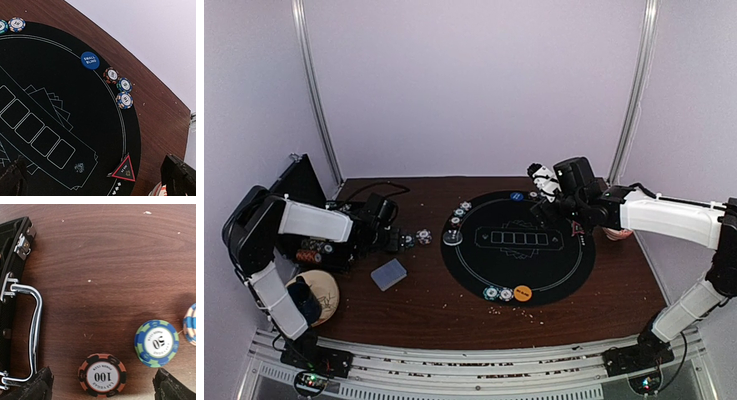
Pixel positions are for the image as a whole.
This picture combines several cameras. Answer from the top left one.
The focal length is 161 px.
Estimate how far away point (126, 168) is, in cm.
28.9
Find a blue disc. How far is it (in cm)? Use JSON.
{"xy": [89, 60], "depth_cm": 37.6}
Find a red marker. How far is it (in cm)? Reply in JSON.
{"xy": [124, 171], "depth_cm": 28.5}
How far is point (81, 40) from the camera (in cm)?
40.0
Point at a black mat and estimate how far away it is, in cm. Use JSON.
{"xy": [96, 126], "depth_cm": 31.3}
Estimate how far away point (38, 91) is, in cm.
28.8
